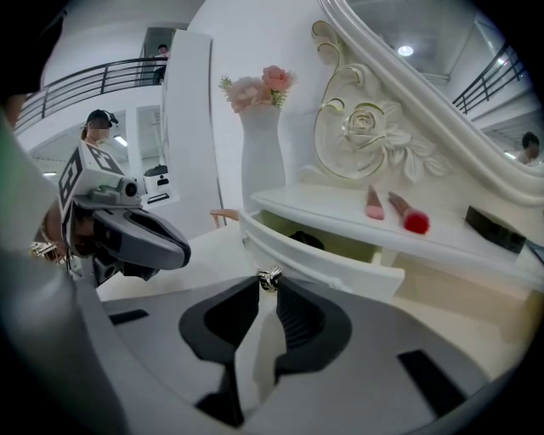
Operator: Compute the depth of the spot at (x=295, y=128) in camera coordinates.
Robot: It's 296 mm away.
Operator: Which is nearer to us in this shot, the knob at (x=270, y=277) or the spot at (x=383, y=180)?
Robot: Should be the knob at (x=270, y=277).
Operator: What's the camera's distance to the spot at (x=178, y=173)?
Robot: It's roughly 604 mm from the lens.
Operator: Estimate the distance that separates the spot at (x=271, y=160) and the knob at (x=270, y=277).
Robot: Approximately 187 mm.
